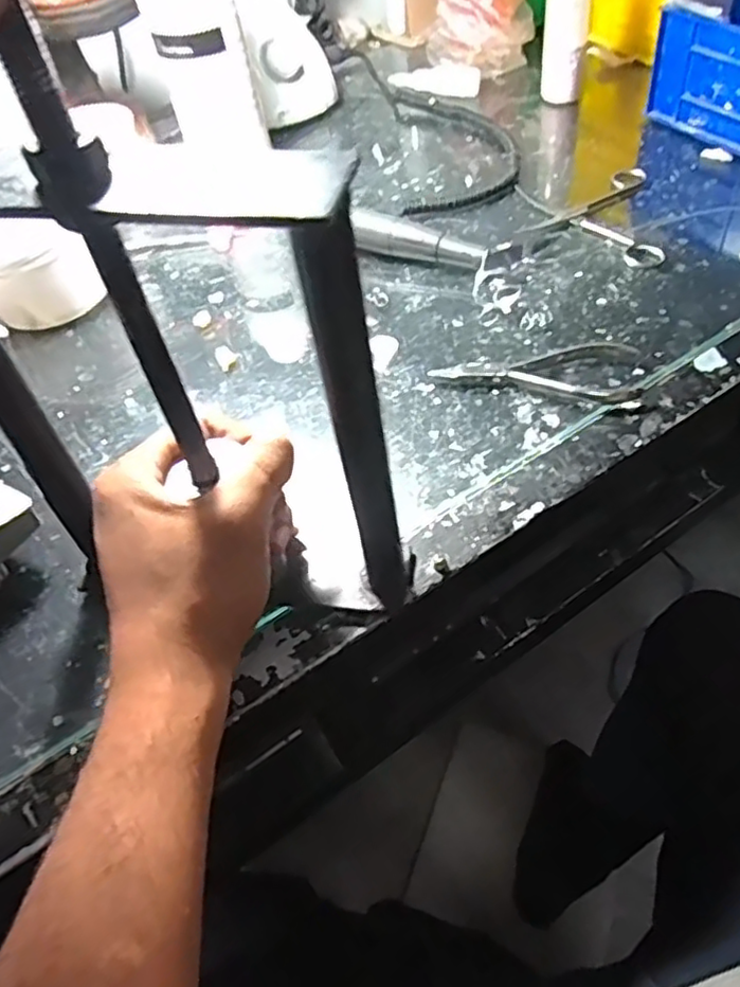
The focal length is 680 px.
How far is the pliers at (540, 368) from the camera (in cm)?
41.8
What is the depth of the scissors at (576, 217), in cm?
52.3
